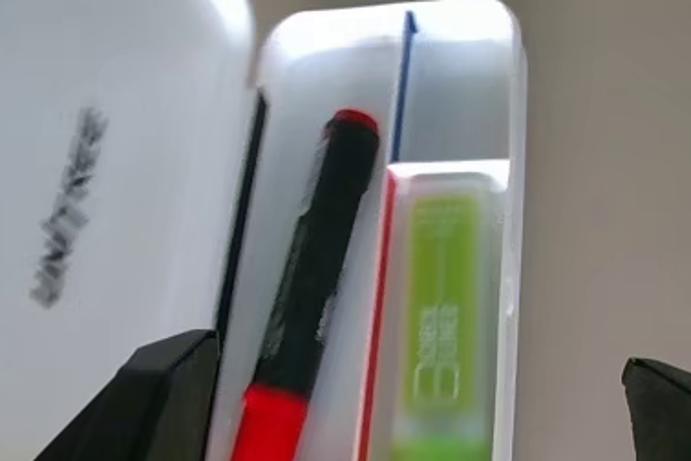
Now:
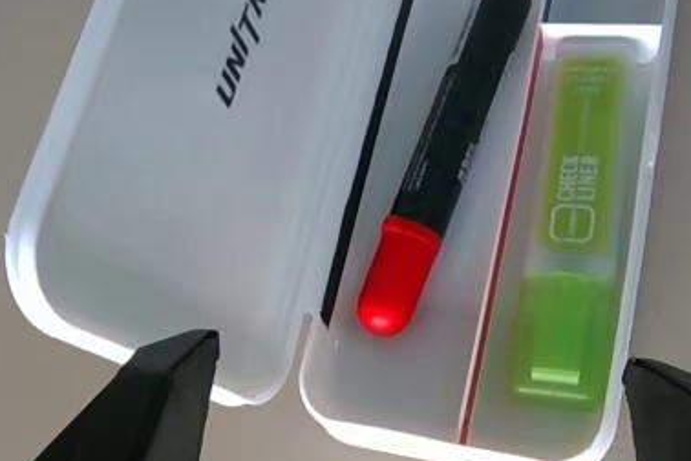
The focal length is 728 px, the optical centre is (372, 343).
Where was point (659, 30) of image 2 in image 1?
[507, 163]
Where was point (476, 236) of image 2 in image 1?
[343, 396]
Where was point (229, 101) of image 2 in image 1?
[50, 301]
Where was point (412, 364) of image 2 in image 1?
out of view
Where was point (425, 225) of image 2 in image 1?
[288, 391]
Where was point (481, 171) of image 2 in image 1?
[341, 329]
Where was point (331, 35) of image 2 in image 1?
[171, 198]
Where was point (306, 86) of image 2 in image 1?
[145, 259]
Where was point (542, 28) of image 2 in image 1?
[390, 169]
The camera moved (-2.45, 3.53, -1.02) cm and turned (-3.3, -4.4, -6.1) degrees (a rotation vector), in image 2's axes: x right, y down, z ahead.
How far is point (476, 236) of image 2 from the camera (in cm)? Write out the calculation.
Match in image 1: (343, 396)
Lens distortion: small
Without the rotation = (343, 396) rotated by (3.3, 4.4, 6.1) degrees = (396, 354)
Shift in y = 354 − 236 = 118 px
Pixels from centre = 354 − 343 = 11 px
Depth = (focal length × move down − pixels from centre × move ahead) / shift = (728 × 3.53 − 11 × (-1.02)) / 118 = (2569.84 − (-11.22)) / 118 = 2581.06 / 118 = 21.9 cm
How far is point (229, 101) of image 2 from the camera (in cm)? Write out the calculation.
Match in image 1: (50, 301)
Lens distortion: small
Without the rotation = (50, 301) rotated by (3.3, 4.4, 6.1) degrees = (121, 230)
Shift in y = 230 − 101 = 129 px
Pixels from centre = 230 − 343 = -113 px
Depth = (focal length × move down − pixels from centre × move ahead) / shift = (728 × 3.53 − (-113) × (-1.02)) / 129 = (2569.84 − 115.26) / 129 = 2454.58 / 129 = 19.0 cm
